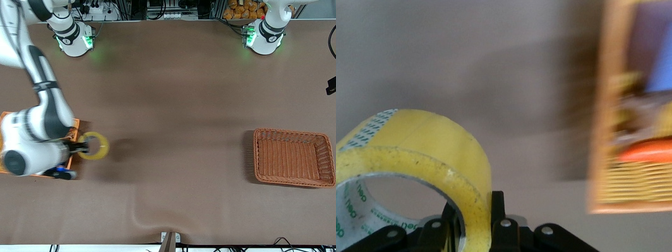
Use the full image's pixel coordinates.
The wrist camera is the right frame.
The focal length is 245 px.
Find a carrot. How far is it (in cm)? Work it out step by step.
Position in the image: (659, 150)
Opposite edges: (655, 139), (656, 163)
Size in the image = √((656 - 655)² + (163 - 139)²) = 24 px
Actual size ≈ 2.9 cm
Depth = focal length × actual size / size in the image = 245 × 2.9 / 24 = 29.6 cm
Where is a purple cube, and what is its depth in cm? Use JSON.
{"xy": [662, 50], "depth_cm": 18.8}
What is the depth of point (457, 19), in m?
0.241
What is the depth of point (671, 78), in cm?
20.0
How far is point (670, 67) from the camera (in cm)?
19.5
